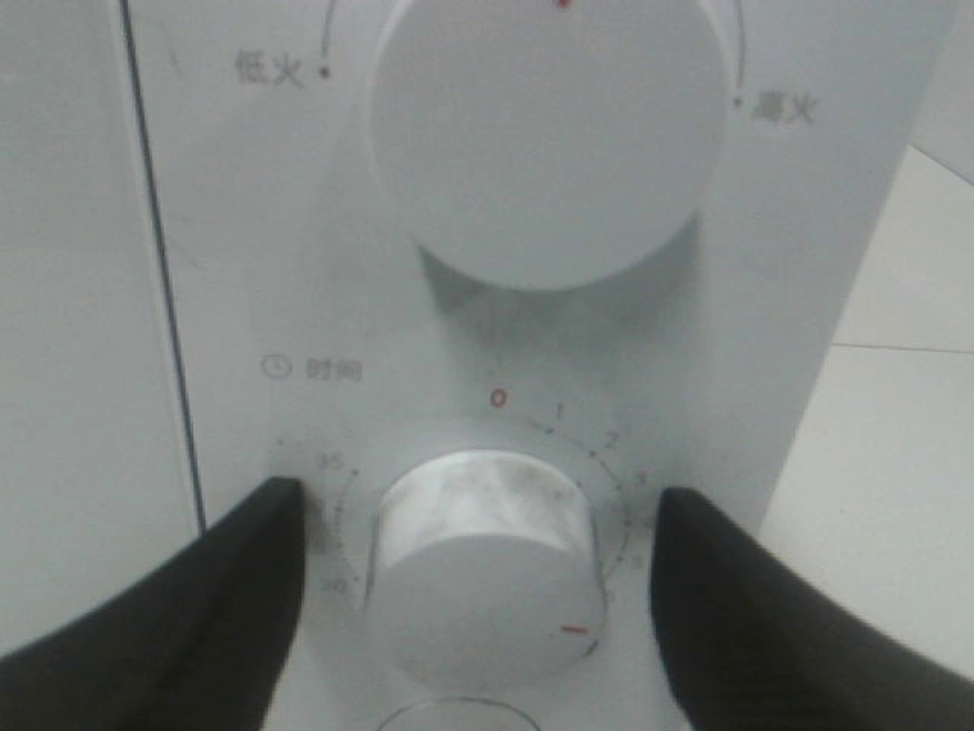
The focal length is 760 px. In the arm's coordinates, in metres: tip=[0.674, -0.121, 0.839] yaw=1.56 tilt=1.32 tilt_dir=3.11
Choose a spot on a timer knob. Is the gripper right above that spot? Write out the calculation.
Timer knob: at (487, 571)
Going straight down, the gripper lands at: (488, 534)
Error right in the picture ≈ -0.001 m
Error up in the picture ≈ -0.011 m
Picture right, in the arm's axes = (cos(yaw), sin(yaw)) = (cos(1.56), sin(1.56)) = (0.011, 1.000)
Picture up, in the arm's axes = (-sin(yaw), cos(yaw)) = (-1.000, 0.011)
Move = error right × picture right + error up × picture up = -0.001 × (0.011, 1.000) + (-0.011) × (-1.000, 0.011) = (0.011, -0.001) m
New position = tip + move = (0.674, -0.121) + (0.011, -0.001) = (0.685, -0.122) m
Length of the move = √(0.011² + (-0.001)²) = 0.011 m
Lined up (within 0.02 m)? 0.011 < 0.02, so yes
